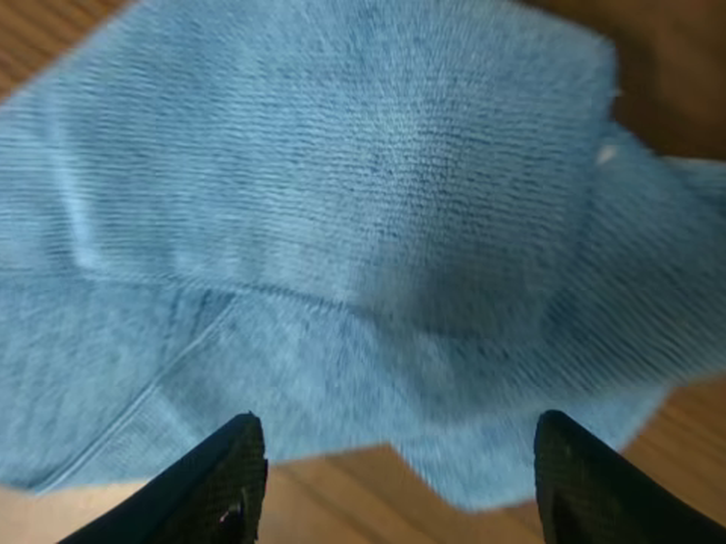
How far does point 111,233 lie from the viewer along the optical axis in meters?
0.160

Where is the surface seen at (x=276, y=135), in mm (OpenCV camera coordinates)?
(-26, -42, 152)

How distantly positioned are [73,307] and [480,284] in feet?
0.441

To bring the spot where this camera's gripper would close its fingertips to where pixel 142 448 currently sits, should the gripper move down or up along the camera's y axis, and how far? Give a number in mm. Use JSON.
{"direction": "down", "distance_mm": 27}

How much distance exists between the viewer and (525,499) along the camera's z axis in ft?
0.543

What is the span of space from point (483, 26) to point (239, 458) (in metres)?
0.130

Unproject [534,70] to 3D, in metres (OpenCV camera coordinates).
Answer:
(0.050, -0.058, 0.138)

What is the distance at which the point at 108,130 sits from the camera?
155mm

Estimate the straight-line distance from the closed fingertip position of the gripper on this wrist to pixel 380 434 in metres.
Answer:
0.074

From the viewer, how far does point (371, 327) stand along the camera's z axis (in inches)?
6.25

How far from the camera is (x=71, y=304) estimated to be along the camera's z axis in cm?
17.0

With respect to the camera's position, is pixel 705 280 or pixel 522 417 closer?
pixel 705 280

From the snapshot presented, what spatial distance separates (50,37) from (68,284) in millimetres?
78

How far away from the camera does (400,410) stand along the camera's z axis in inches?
6.35

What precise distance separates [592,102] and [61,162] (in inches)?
6.40

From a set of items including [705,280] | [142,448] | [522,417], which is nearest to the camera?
[705,280]

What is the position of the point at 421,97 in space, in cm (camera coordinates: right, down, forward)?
(1.7, -5.1, 14.3)

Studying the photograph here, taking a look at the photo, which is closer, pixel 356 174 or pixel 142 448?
pixel 356 174

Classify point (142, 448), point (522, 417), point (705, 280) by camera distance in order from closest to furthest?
point (705, 280) < point (522, 417) < point (142, 448)

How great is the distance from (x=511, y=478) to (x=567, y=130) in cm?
11.3

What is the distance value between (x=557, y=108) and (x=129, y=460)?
0.183 meters

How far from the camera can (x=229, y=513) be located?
0.079 m

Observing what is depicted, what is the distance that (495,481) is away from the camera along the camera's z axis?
0.163 metres

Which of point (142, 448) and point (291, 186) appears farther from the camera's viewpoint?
point (142, 448)

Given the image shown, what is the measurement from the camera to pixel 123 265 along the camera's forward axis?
16.2cm

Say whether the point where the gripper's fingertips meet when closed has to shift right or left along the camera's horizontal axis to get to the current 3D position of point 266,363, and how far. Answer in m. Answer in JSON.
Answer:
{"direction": "left", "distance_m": 0.038}

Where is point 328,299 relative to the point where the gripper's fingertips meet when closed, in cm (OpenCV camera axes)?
(-1.6, -2.5, 6.4)
